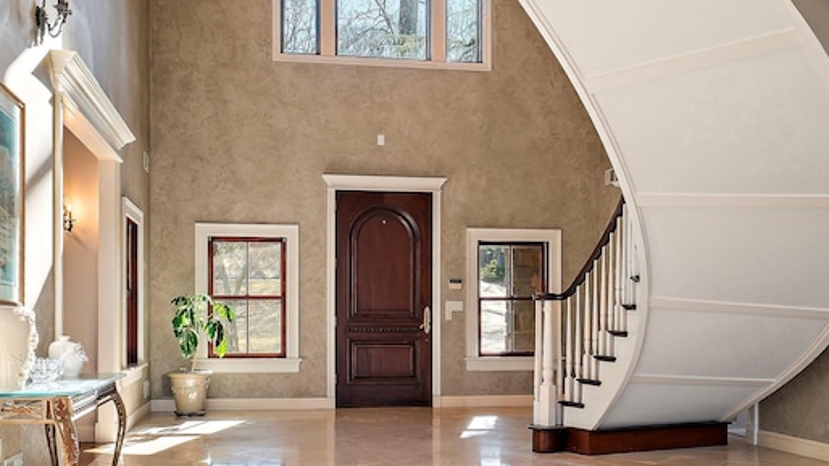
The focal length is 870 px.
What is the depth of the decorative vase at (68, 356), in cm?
446.5
